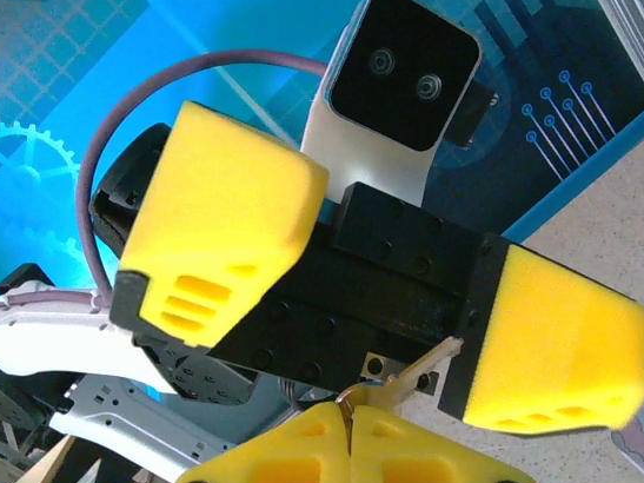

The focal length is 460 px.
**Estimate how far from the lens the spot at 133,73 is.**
around 661 mm

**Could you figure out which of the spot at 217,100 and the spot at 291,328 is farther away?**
the spot at 217,100

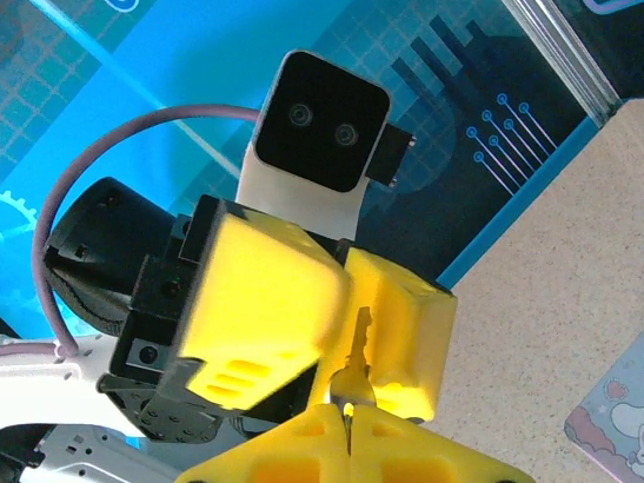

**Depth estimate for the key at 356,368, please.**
around 103 mm

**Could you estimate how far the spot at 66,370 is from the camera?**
around 311 mm

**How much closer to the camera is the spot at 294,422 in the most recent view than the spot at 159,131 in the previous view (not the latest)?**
135 mm

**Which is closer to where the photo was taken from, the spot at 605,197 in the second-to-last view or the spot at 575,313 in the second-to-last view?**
the spot at 575,313 in the second-to-last view

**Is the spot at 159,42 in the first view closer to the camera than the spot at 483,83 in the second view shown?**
yes

